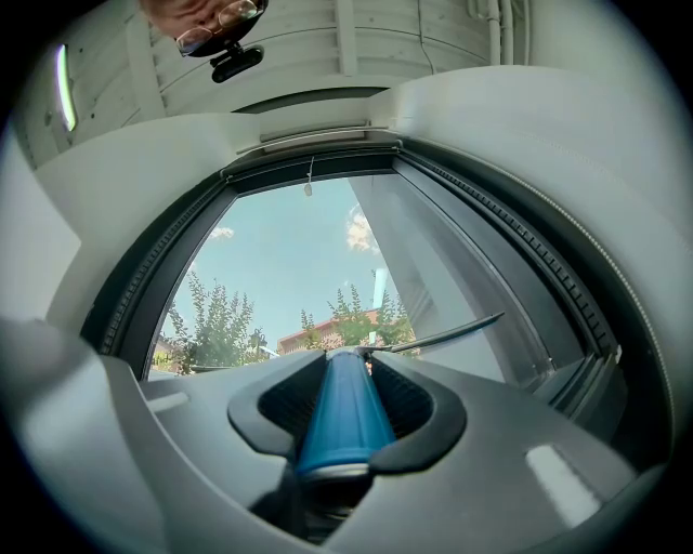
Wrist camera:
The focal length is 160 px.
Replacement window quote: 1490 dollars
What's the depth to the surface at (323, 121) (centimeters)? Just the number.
89.5
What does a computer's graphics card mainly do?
It processes and produces the images shown on the screen.
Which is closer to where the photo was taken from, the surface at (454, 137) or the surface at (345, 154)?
surface at (454, 137)
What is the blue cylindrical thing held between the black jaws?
It looks like the handle of a tool.
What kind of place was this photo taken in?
It was taken indoors, right by a window.
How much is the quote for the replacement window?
1490 dollars
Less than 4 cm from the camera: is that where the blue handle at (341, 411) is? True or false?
false
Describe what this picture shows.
A gripper holds a blue-handled tool in front of a dark-framed window, with leafy plants and a bright sky outside and part of a person's face with glasses at the top.
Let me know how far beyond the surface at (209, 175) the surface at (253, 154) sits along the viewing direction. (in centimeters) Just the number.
35.0
